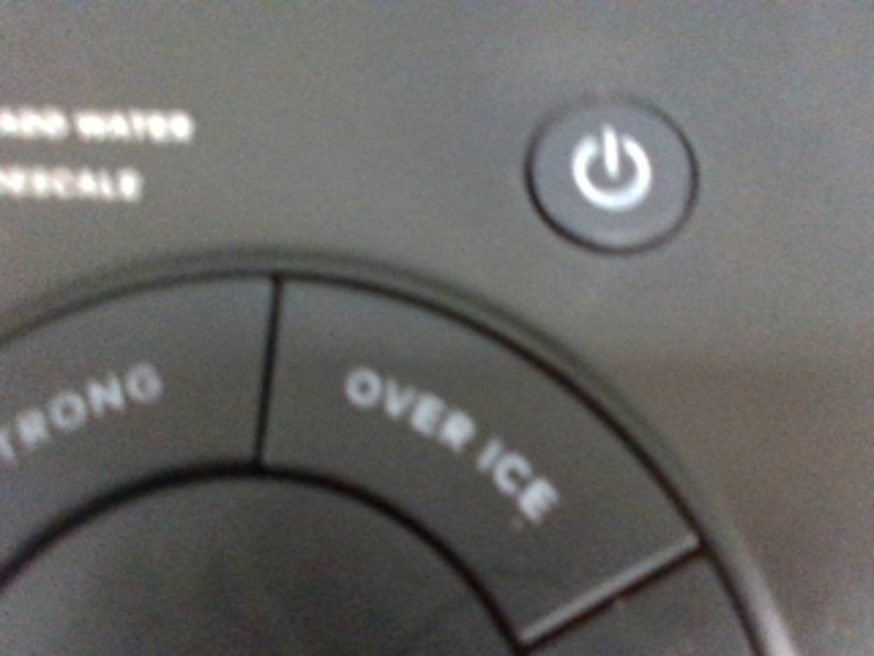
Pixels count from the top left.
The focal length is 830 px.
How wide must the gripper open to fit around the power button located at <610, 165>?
Approximately 1.2 centimetres.

